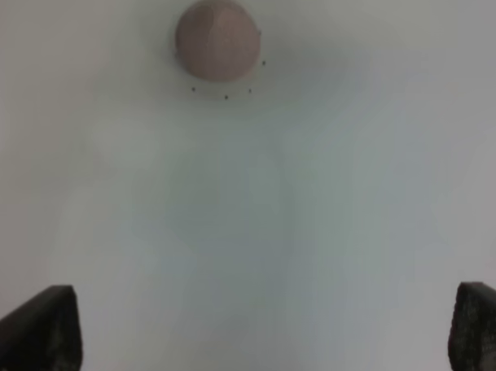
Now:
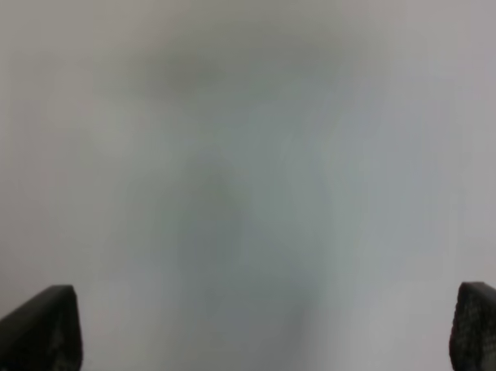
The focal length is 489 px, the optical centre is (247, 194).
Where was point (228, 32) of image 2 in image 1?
[223, 95]
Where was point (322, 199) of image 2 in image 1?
[323, 288]
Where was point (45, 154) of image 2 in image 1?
[38, 243]
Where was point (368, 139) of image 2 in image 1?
[371, 220]
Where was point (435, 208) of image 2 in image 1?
[437, 298]
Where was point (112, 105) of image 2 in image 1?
[104, 185]
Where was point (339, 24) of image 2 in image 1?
[342, 85]
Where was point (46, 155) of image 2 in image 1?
[39, 244]
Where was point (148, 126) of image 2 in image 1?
[143, 209]
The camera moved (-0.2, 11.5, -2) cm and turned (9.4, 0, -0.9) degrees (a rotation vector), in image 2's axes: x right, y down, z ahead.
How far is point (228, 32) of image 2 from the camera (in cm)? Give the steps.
In image 1: (223, 95)
Lens distortion: small
Without the rotation = (223, 95) rotated by (-9.4, 0, 0.9) degrees = (224, 176)
Shift in y = 176 - 32 = 144 px
Pixels from centre = 176 - 194 = -18 px
Depth = (focal length * move down - pixels from centre * move ahead) / shift = (489 * 11.5 - (-18) * (-2)) / 144 = (5623.5 - 36) / 144 = 5587.5 / 144 = 38.8 cm
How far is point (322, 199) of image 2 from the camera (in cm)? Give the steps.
In image 1: (323, 288)
Lens distortion: small
Without the rotation = (323, 288) rotated by (-9.4, 0, 0.9) degrees = (324, 376)
Shift in y = 376 - 199 = 177 px
Pixels from centre = 376 - 194 = 182 px
Depth = (focal length * move down - pixels from centre * move ahead) / shift = (489 * 11.5 - 182 * (-2)) / 177 = (5623.5 - (-364)) / 177 = 5987.5 / 177 = 33.8 cm
